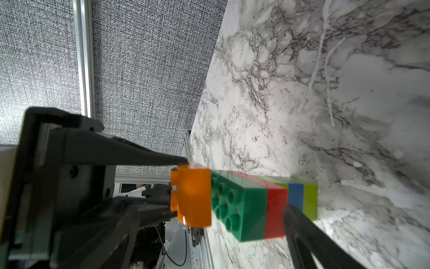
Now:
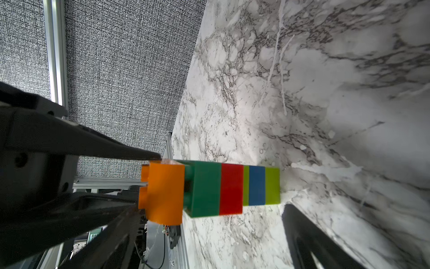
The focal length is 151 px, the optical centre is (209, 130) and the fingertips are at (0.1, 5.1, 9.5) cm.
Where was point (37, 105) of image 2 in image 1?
[81, 124]
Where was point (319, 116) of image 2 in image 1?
[381, 132]
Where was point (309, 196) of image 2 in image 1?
[366, 219]
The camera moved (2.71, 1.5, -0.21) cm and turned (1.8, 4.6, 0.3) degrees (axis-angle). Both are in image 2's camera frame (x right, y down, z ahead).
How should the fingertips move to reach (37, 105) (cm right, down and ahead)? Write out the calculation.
Same point in image 1: (81, 124)
Lens distortion: small
With the camera's turn undone = (81, 124) rotated by (-1.8, -4.6, -0.3) degrees = (59, 129)
Parallax in y = 129 - 105 = 24 px
Pixels from centre = 129 - 130 = -1 px
Depth = (focal length · move down - pixels from centre · move ahead) / parallax = (151 · 1.5 - (-1) · (-0.21)) / 24 = (226.5 - 0.21) / 24 = 226.29 / 24 = 9.4 cm
Right of the camera = (x - centre x) · depth / focal length = (37 - 209) · 9.4 / 151 = -10.7 cm
Down from the camera = (y - centre y) · depth / focal length = (105 - 130) · 9.4 / 151 = -1.6 cm
From the fingertips = (right, down, depth) - fingertips = (-10.7, -1.6, 9.4) - (0.1, 5.1, 9.5) = (-10.8, -6.7, -0.1) cm
Is that point where the fingertips would close? no
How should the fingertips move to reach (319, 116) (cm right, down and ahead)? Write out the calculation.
Same point in image 1: (381, 132)
Lens distortion: small
With the camera's turn undone = (381, 132) rotated by (-1.8, -4.6, -0.3) degrees = (356, 136)
Parallax in x = 356 - 319 = 37 px
Pixels from centre = 356 - 209 = 147 px
Depth = (focal length · move right - pixels from centre · move ahead) / parallax = (151 · 2.71 - 147 · (-0.21)) / 37 = (409.21 - (-30.87)) / 37 = 440.08 / 37 = 11.9 cm
Right of the camera ≈ 8.8 cm
Down from the camera ≈ -1.0 cm
From the fingertips = (right, down, depth) - fingertips = (8.8, -1.0, 11.9) - (0.1, 5.1, 9.5) = (8.7, -6.1, 2.4) cm
Is that point where the fingertips would close? no
